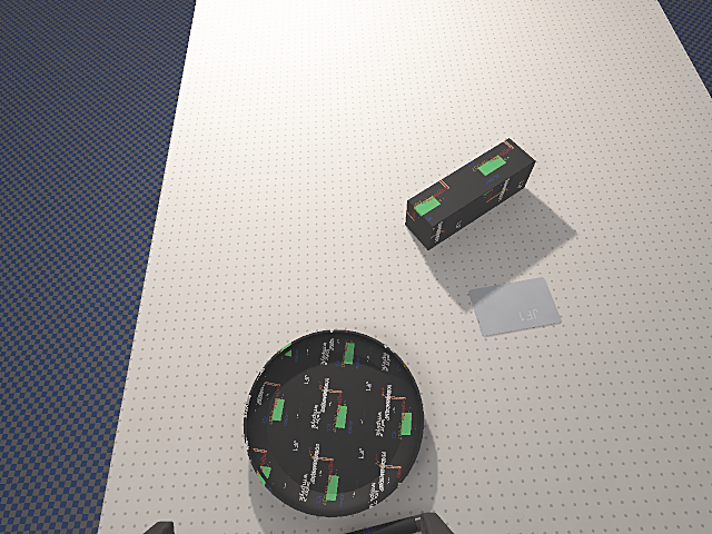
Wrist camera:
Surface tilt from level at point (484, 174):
0°
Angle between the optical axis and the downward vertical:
28°
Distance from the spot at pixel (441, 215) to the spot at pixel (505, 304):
12 cm
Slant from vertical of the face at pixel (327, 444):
90°
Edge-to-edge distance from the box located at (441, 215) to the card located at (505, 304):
7 cm
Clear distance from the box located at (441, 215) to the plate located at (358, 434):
13 cm
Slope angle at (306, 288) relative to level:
0°
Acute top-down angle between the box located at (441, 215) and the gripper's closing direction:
33°
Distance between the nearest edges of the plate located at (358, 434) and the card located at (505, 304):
9 cm
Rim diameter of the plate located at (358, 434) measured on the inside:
16 cm
